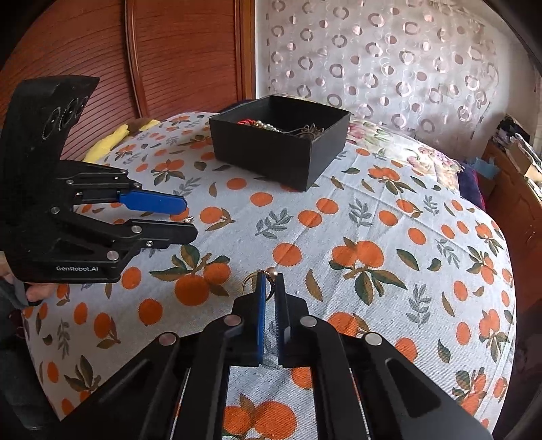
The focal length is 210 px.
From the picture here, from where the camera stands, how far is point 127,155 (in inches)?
11.32

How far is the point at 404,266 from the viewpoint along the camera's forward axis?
0.476 feet

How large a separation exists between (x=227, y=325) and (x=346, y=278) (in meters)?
0.099

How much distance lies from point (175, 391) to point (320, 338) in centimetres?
5.7

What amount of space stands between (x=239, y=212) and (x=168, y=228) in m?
0.071

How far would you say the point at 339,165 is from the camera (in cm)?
23.8

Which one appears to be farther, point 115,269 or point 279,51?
point 279,51

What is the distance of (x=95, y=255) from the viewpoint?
3.05 inches

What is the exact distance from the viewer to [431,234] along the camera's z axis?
0.165 metres

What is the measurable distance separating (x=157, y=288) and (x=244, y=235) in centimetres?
8.2

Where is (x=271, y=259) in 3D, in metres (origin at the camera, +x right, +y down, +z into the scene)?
(0.001, 0.023, 0.154)

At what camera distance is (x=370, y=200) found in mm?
196

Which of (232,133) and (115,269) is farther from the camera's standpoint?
(232,133)

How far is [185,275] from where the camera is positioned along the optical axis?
145 mm

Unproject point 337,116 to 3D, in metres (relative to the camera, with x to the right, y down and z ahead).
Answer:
(0.088, -0.146, 0.234)

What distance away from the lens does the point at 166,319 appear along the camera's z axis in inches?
4.78

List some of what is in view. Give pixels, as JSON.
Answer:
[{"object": "wooden panel", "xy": [153, 50]}, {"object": "ring", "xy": [272, 272]}]

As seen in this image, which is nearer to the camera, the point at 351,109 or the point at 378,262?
the point at 378,262
